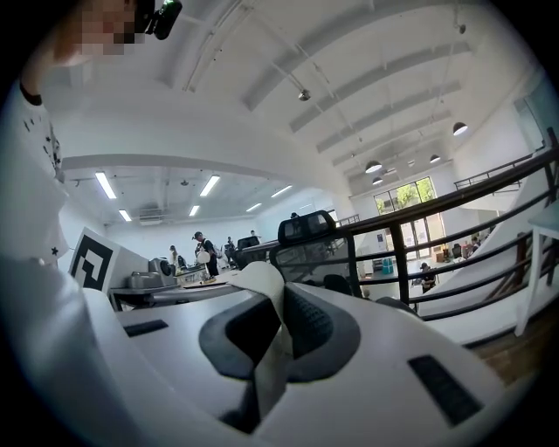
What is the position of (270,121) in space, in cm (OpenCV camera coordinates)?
(-29.7, -238.6, 276.8)

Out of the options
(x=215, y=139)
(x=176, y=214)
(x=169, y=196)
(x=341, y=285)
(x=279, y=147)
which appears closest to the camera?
(x=341, y=285)

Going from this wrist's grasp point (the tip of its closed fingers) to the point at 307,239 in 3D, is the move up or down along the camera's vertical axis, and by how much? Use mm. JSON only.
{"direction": "down", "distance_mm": 71}

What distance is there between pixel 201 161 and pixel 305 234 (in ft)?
5.077

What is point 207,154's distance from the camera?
1.463m

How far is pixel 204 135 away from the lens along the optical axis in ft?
4.831

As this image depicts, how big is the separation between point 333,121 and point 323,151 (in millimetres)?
1235

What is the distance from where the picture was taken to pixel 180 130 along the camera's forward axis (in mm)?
1219

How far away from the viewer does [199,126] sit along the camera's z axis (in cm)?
142.5

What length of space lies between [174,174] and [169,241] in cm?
326.3

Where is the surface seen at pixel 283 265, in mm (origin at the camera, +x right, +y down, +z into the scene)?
(6, 290, 801)

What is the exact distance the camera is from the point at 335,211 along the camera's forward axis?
17.852 feet

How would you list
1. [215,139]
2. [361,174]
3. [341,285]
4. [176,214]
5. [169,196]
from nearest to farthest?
[341,285] < [215,139] < [169,196] < [176,214] < [361,174]

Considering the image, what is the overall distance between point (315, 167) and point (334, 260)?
4.012m

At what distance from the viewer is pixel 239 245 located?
190.3cm

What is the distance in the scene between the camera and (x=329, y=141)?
4.076 meters

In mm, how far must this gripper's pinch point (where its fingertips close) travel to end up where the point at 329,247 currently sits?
738

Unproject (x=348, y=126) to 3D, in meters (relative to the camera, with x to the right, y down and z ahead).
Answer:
(2.107, -3.018, 3.461)

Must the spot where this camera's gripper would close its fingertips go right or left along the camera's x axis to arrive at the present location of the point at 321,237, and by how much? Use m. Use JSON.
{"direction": "right", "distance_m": 0.250}

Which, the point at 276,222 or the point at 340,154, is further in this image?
the point at 276,222

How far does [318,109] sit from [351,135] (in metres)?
1.666

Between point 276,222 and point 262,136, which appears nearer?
point 262,136

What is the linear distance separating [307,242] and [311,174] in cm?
332.4

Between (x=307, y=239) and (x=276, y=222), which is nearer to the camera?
(x=307, y=239)

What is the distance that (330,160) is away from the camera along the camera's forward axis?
16.851ft

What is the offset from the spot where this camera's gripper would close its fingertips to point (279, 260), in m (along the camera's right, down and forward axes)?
(-0.010, 0.206, 0.706)

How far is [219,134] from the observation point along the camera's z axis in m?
1.655
